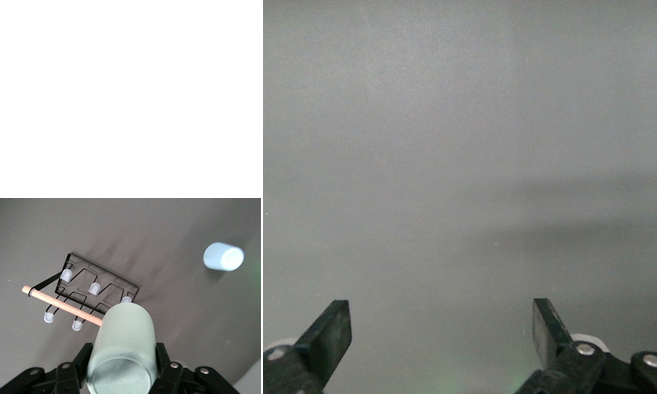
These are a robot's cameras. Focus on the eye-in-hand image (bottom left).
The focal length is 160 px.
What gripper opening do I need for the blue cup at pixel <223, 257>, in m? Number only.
0.069

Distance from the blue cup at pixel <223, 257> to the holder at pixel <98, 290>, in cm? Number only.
31.5

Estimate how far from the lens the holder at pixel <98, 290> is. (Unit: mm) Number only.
329

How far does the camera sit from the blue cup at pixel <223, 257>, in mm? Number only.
388

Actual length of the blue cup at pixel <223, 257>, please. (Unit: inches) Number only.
4.0

